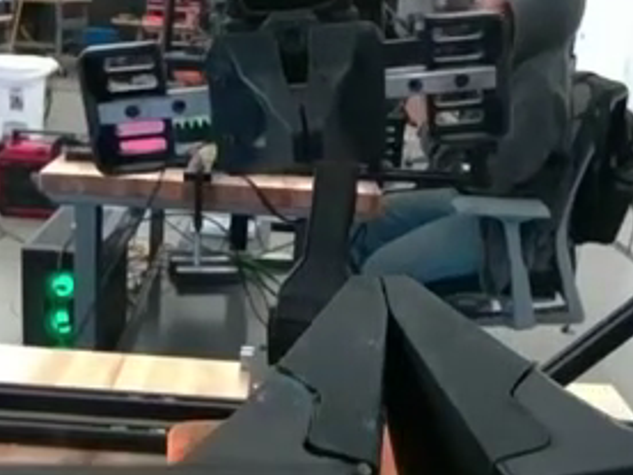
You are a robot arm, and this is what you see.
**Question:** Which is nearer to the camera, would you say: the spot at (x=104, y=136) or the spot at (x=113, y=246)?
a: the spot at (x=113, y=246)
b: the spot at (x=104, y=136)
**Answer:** b

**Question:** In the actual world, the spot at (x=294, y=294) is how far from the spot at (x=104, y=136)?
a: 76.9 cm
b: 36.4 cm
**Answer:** b

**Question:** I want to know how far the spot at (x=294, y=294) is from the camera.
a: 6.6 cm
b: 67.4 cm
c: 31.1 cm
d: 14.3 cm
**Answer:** b

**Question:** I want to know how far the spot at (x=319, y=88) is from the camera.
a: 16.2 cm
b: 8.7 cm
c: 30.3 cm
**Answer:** c

